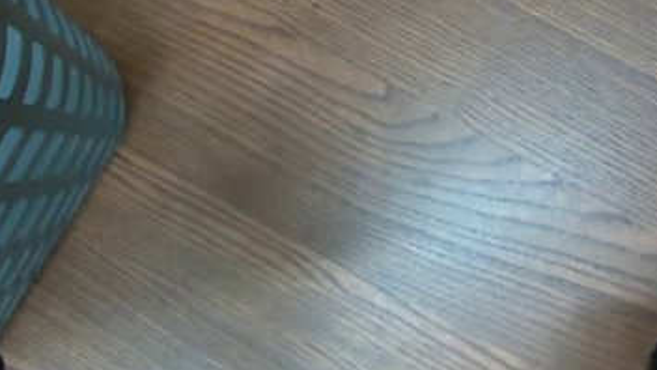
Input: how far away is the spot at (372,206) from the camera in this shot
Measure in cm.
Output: approximately 41.0 cm
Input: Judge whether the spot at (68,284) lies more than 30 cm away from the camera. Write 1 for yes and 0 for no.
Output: 1
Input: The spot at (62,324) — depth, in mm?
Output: approximately 413 mm
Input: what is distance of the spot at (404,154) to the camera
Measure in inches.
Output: approximately 16.1 in
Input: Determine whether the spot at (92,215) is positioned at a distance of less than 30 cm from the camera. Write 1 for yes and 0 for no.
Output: 0
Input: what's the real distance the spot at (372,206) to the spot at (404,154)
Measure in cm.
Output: approximately 4.1 cm
